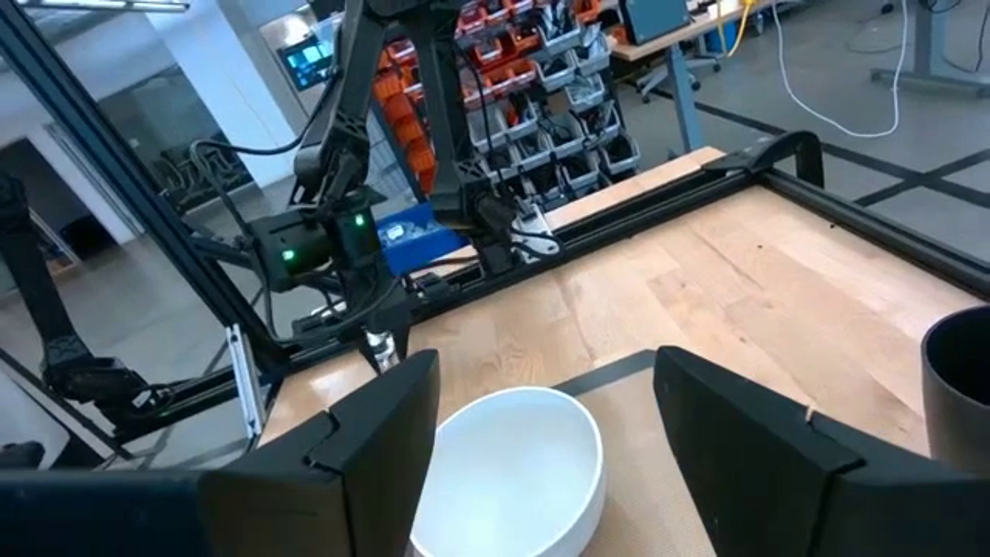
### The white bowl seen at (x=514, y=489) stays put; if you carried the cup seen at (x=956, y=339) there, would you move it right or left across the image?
left

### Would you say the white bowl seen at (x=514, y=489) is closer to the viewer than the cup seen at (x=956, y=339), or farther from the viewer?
farther

